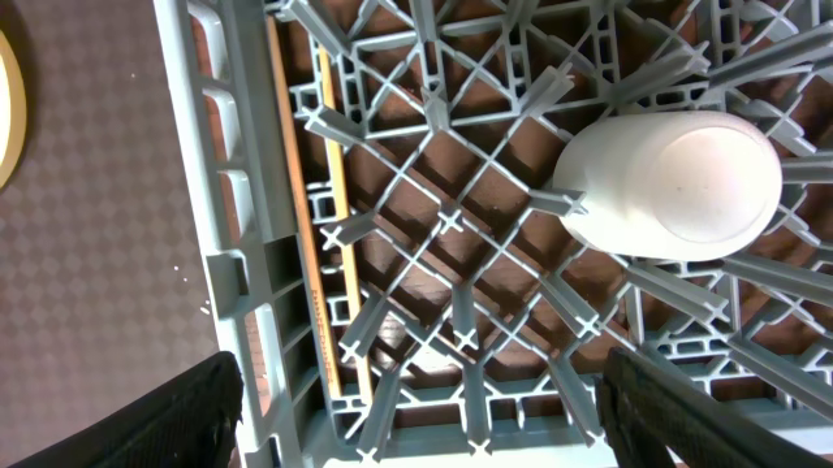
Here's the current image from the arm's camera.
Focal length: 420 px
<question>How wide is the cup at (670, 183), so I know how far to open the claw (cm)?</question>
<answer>5.9</answer>
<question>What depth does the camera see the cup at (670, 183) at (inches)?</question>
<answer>6.2</answer>
